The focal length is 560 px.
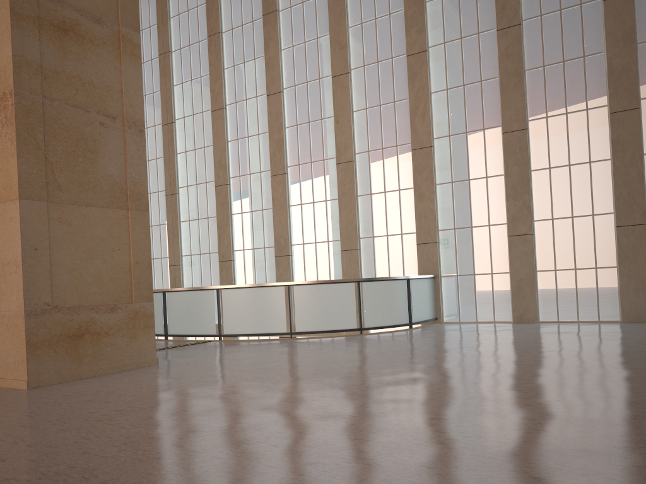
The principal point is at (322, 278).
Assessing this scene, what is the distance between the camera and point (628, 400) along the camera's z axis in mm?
6983

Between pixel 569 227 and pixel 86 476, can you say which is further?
pixel 569 227

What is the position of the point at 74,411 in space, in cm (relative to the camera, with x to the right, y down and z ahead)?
(-359, 193, 806)

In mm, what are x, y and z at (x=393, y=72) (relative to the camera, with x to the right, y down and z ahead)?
(2692, -7814, 21178)

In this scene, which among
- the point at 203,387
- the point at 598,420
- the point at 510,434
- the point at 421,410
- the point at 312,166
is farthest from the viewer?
the point at 312,166

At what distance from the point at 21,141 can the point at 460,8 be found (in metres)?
15.7

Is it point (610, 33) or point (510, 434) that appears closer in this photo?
point (510, 434)

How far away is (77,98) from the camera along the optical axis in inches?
451

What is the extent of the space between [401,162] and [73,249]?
13238 millimetres

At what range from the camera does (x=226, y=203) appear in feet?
83.9

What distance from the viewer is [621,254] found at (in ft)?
56.1

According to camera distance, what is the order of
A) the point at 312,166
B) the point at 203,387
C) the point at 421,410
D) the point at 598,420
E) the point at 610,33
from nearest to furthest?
the point at 598,420 → the point at 421,410 → the point at 203,387 → the point at 610,33 → the point at 312,166

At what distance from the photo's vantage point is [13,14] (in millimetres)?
10387

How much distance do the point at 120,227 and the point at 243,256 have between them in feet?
43.0

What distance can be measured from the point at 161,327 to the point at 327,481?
15.7 metres

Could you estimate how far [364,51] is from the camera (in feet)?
71.6

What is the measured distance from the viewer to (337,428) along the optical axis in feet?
20.8

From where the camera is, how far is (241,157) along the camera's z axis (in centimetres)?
2524

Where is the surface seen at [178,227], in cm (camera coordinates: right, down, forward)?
(-708, -248, 2729)

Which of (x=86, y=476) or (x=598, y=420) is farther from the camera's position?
(x=598, y=420)

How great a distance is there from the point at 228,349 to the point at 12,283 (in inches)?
239

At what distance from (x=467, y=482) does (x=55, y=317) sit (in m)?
8.97

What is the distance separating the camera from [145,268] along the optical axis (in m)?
12.7
